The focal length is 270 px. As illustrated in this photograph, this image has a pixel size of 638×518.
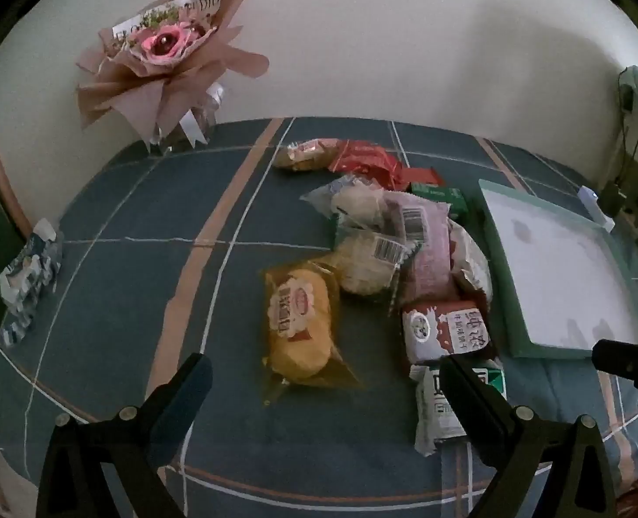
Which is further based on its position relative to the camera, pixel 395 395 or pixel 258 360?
pixel 258 360

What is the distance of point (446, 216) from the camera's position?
0.201 m

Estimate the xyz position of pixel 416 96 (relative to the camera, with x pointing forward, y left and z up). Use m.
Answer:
(0.438, -0.191, 0.328)

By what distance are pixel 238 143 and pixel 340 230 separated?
0.316 metres

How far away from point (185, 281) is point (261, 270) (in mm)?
75

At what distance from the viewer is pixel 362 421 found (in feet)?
0.489

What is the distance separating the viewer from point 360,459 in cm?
13.2

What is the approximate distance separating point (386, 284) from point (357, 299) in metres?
0.033

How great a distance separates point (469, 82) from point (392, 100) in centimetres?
17.2

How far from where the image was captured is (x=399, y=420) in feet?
0.483

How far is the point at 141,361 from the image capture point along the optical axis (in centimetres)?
17.6

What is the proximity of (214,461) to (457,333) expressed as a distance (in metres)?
0.187

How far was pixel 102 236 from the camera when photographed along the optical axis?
288 mm

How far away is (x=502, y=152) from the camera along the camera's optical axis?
1.349ft

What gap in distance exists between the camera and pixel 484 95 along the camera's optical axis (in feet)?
1.311

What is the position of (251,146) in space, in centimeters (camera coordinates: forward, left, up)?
(40.8, 11.1, 18.8)

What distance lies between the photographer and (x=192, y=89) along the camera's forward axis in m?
0.295

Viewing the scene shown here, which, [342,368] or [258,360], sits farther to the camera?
[258,360]

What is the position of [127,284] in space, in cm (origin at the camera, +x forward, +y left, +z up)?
(23.1, 20.3, -2.3)

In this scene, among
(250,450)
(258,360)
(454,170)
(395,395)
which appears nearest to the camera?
(250,450)

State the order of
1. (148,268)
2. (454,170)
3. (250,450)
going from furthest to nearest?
(454,170) > (148,268) > (250,450)

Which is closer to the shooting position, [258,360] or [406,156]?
[258,360]

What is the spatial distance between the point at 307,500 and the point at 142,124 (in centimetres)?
46.9
